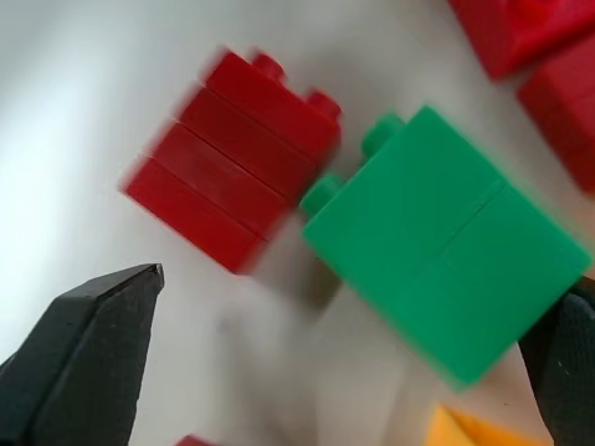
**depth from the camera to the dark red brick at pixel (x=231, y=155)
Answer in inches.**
4.1 in

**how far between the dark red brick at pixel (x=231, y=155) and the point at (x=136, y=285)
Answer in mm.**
34 mm

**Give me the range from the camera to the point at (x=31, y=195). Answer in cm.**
13.4 cm

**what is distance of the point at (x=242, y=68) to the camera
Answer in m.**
0.107 m

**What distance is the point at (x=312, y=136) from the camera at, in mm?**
103 mm

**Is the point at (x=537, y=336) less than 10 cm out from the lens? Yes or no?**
yes

